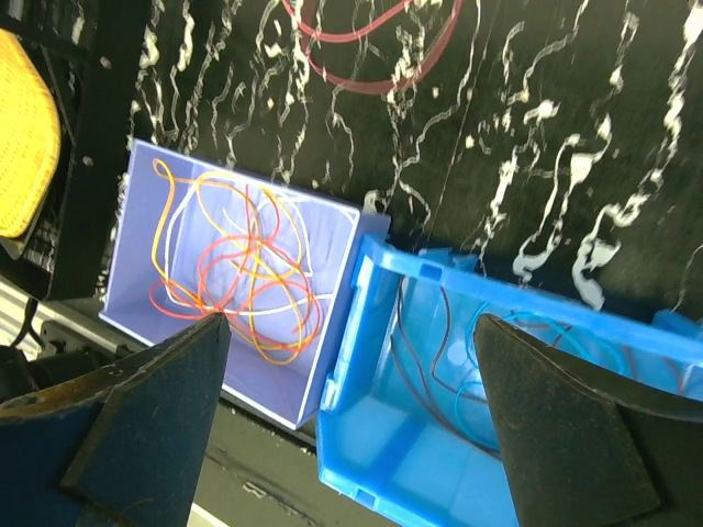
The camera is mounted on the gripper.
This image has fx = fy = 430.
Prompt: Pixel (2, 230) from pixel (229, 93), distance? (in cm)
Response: about 32.4 centimeters

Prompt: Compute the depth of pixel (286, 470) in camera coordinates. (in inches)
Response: about 16.0 inches

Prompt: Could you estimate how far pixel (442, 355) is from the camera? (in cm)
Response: about 34.0 centimeters

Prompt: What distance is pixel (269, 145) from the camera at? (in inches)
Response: about 15.8 inches

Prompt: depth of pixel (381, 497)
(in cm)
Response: about 24.9 centimeters

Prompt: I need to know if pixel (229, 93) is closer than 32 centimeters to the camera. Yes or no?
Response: no

